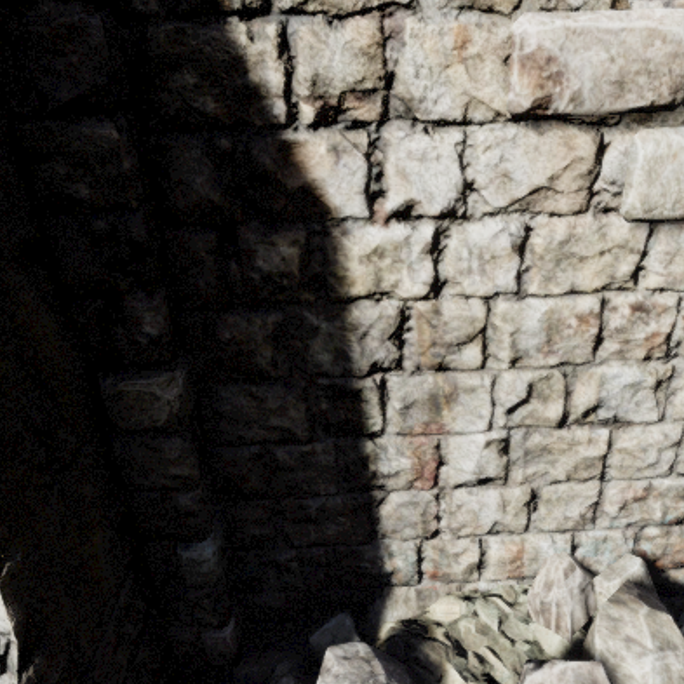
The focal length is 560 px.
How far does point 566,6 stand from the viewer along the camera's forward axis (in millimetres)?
2140

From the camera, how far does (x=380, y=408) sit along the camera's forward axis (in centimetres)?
303

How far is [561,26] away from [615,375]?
1.77 metres

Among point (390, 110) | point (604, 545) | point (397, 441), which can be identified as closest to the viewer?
point (390, 110)

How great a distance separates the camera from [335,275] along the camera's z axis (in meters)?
2.65

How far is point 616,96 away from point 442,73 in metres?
0.73

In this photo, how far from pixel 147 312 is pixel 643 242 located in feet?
7.61

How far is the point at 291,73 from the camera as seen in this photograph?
2210mm

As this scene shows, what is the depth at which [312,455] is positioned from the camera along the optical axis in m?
3.17

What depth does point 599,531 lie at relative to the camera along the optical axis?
359 centimetres

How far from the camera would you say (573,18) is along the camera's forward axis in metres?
2.13

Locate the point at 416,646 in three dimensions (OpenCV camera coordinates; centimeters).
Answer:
(44, 179, 336)

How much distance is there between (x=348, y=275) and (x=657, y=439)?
2088mm

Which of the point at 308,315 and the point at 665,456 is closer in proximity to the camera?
the point at 308,315

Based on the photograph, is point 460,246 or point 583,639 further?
point 583,639

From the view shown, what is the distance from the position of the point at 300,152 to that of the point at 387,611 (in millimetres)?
2914

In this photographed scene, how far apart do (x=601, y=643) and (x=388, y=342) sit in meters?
1.90

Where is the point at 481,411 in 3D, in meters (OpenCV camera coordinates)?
(0.77, 0.38, 3.08)

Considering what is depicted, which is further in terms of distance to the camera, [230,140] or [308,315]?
[308,315]

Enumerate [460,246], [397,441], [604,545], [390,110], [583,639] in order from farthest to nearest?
1. [604,545]
2. [583,639]
3. [397,441]
4. [460,246]
5. [390,110]

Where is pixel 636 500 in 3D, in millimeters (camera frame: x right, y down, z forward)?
(1823, 972, 3476)

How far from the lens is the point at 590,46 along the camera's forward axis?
2158 millimetres

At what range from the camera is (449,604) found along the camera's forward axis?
366cm
